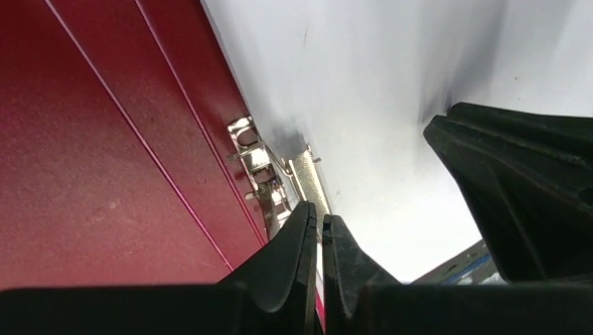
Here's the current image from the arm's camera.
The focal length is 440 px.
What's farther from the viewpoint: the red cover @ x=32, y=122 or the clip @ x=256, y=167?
the clip

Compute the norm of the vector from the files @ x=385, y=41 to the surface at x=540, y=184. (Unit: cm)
7.6 centimeters

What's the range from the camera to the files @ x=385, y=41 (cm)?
15.9 centimeters

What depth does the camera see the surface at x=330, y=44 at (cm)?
14.8 centimeters

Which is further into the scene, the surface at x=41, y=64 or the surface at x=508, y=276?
the surface at x=508, y=276

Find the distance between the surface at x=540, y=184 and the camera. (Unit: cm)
14.9 centimeters

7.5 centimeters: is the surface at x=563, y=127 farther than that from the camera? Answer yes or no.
yes

